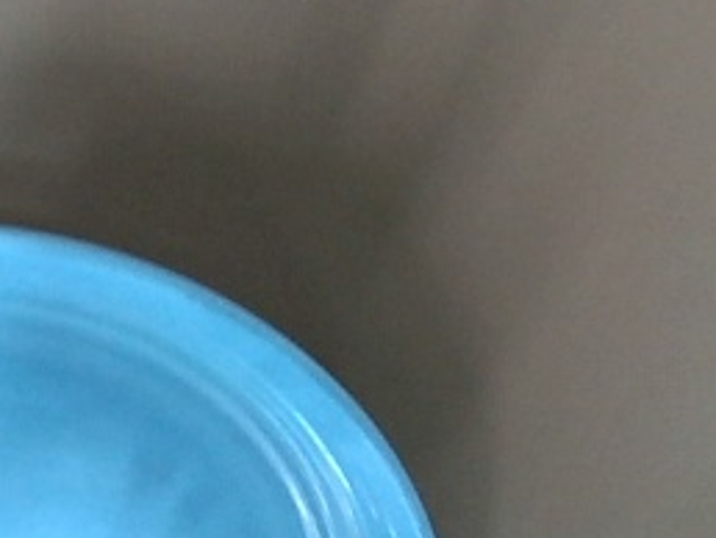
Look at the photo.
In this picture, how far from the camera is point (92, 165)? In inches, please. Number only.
7.6
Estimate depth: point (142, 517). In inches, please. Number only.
8.2
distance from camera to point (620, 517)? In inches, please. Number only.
9.8
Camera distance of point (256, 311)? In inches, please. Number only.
8.2
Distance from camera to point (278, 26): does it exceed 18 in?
No
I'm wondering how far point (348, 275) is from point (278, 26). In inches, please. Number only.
2.0
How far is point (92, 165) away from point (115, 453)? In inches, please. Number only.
2.2
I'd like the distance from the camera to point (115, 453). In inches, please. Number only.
7.9
